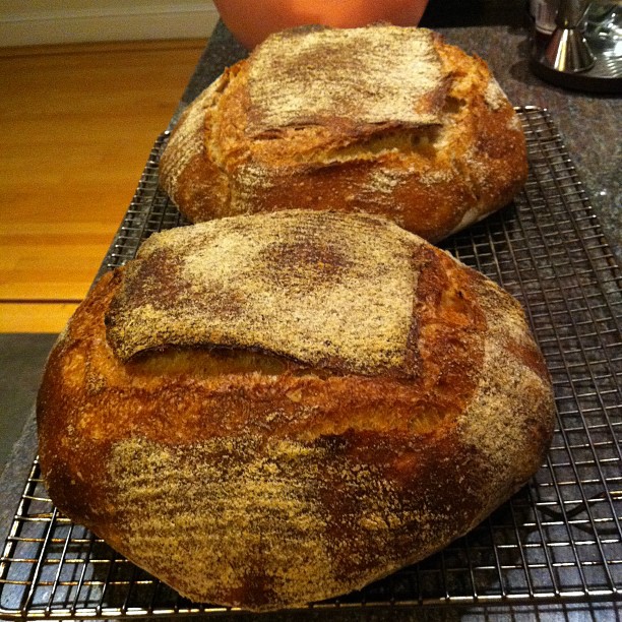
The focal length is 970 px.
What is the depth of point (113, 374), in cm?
48.1
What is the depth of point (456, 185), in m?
0.625
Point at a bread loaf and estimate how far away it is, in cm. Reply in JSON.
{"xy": [290, 406], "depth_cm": 45.4}
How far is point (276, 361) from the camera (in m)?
0.464
